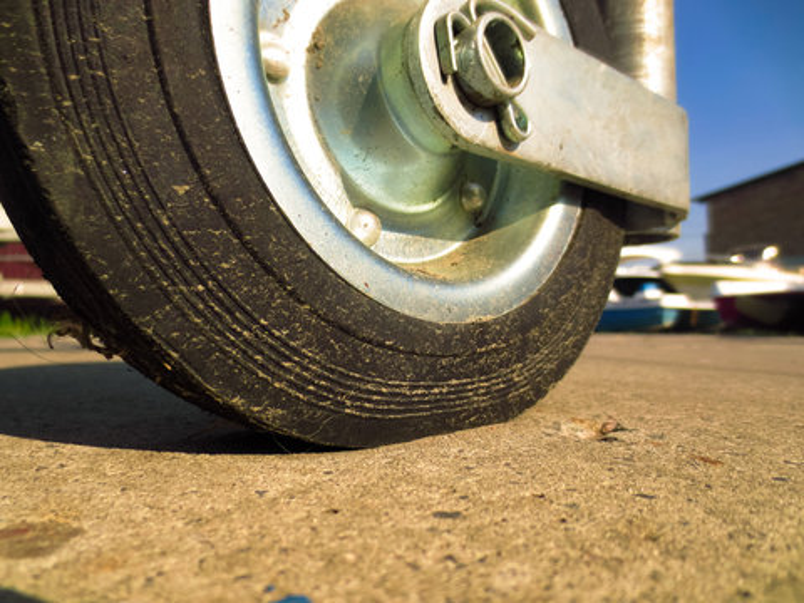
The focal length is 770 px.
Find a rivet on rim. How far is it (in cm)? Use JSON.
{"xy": [273, 57], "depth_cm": 18.8}
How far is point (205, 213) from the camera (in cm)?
17.3
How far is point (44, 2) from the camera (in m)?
0.17
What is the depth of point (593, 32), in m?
0.21
